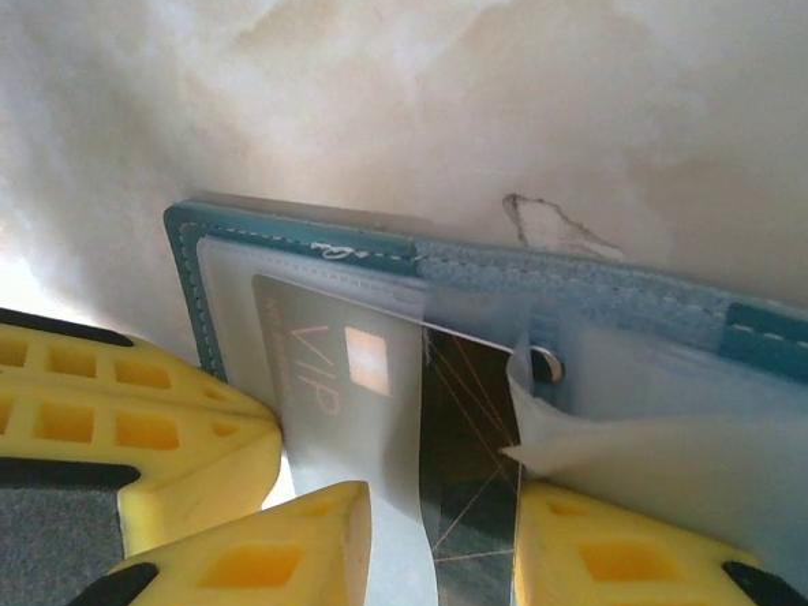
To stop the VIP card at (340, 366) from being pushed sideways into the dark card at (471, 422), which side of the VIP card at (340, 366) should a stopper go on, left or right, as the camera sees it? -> right
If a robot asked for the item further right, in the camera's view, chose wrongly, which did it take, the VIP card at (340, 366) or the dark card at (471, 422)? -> the VIP card
